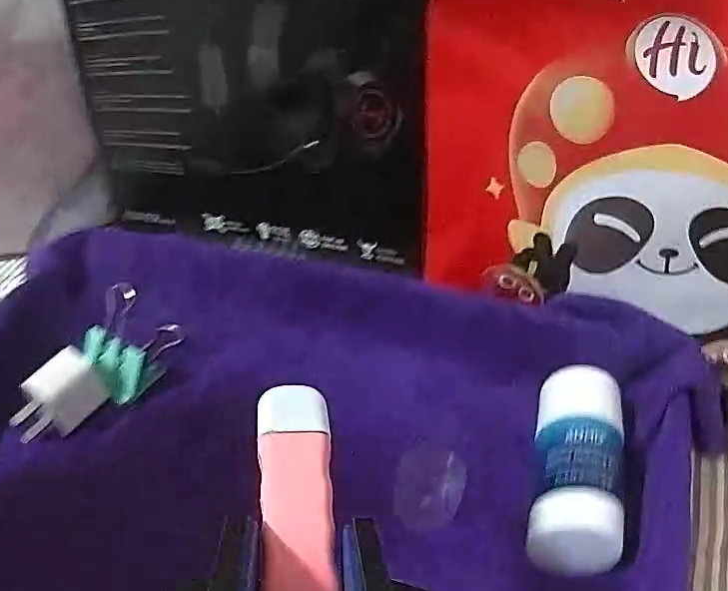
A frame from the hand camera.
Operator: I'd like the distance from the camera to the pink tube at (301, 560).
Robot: Approximately 10.4 cm
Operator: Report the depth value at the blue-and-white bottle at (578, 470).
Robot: Approximately 20.0 cm
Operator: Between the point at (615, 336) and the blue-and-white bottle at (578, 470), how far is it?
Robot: Approximately 7.5 cm
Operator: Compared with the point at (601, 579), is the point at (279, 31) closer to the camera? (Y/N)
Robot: N
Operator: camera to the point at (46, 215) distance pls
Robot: Approximately 37.4 cm
